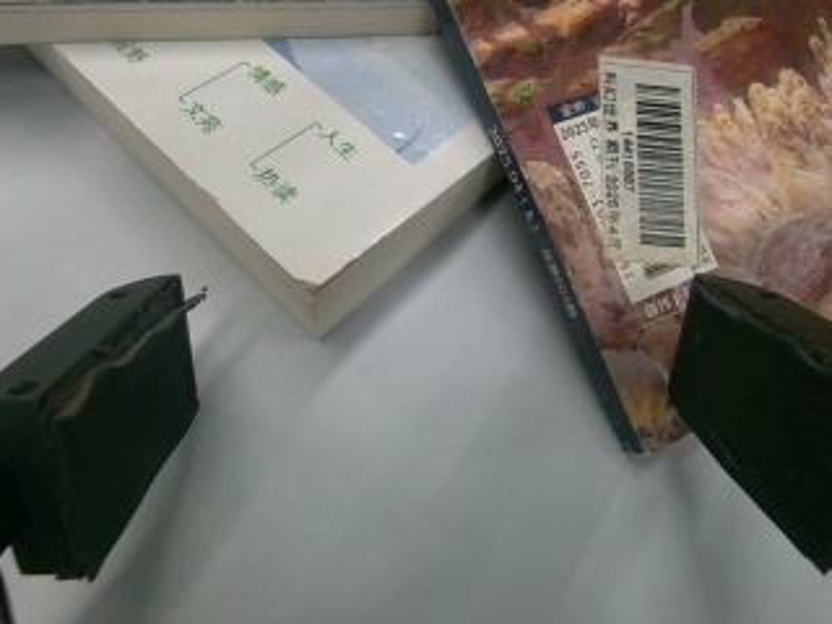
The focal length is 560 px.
Operator: Would it be wrong to deny that the white book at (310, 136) is to the left of the barcode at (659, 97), from the camera's perspective?
Robot: yes
Operator: Does a tool sliding straight from the white book to the barcode move toward the image's left edge?
Robot: no
